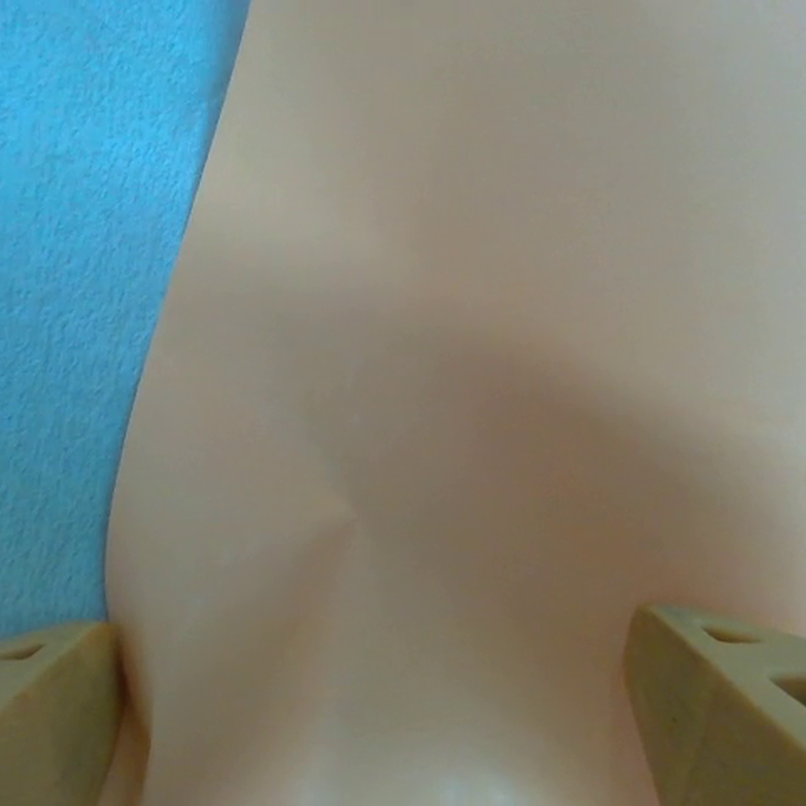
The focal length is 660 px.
TCP correction for the paper located at 501,336 - Right: 2.2 centimeters, up: 3.4 centimeters.
approach-axis distance from the gripper tips to the paper located at 501,336 - 3.3 centimeters.
